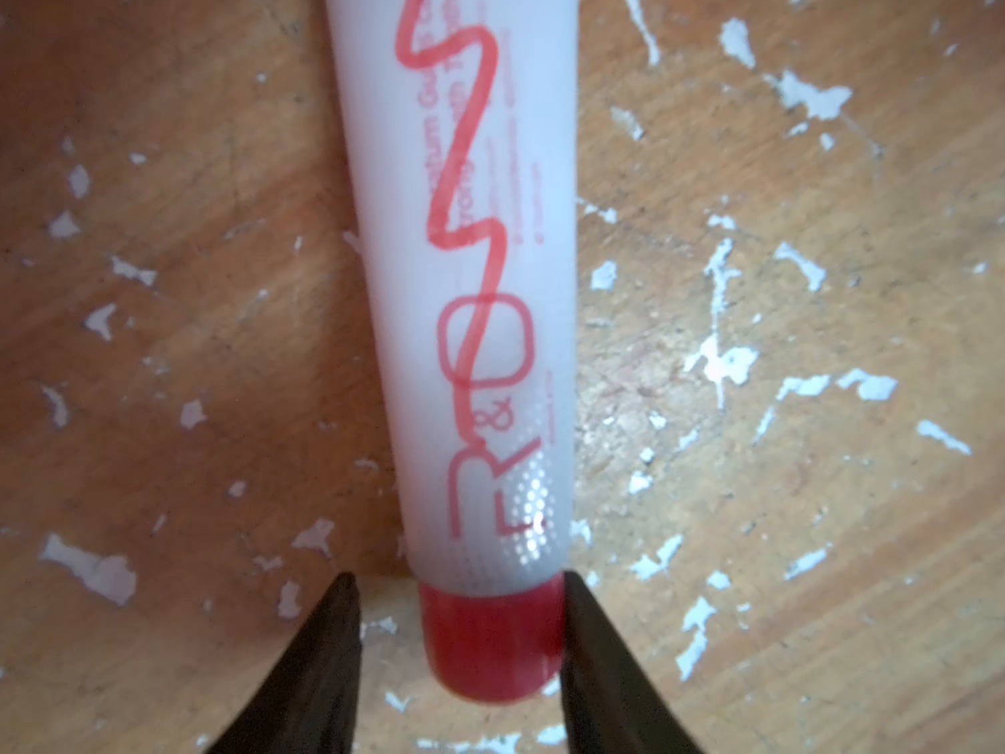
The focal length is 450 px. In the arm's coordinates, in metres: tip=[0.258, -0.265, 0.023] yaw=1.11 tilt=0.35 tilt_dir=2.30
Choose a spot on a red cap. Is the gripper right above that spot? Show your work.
Red cap: pixel (491, 639)
Where the gripper would land: (452, 597)
Error right in the image ≈ 0.005 m
Error up in the image ≈ 0.004 m
Image right, in the arm's axes = (cos(yaw), sin(yaw)) = (cos(1.11), sin(1.11)) = (0.445, 0.896)
Image up, in the arm's axes = (-sin(yaw), cos(yaw)) = (-0.896, 0.445)
Move = error right × image right + error up × image up = 0.005 × (0.445, 0.896) + 0.004 × (-0.896, 0.445) = (-0.001, 0.006) m
Goal = tip + move = (0.258, -0.265) + (-0.001, 0.006) = (0.257, -0.259) m
Distance to move = √((-0.001)² + 0.006²) = 0.006 m
Lined up (within 0.02 m)? 0.006 < 0.02, so yes
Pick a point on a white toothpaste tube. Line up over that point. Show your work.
White toothpaste tube: pixel (474, 264)
Where the gripper would land: (452, 597)
Error right in the image ≈ 0.001 m
Error up in the image ≈ 0.065 m
Image right, in the arm's axes = (cos(yaw), sin(yaw)) = (cos(1.11), sin(1.11)) = (0.445, 0.896)
Image up, in the arm's axes = (-sin(yaw), cos(yaw)) = (-0.896, 0.445)
Move = error right × image right + error up × image up = 0.001 × (0.445, 0.896) + 0.065 × (-0.896, 0.445) = (-0.058, 0.030) m
Goal = tip + move = (0.258, -0.265) + (-0.058, 0.030) = (0.200, -0.235) m
Distance to move = √((-0.058)² + 0.030²) = 0.065 m
Lined up before moving (within 0.02 m)? 0.065 ≥ 0.02, so no
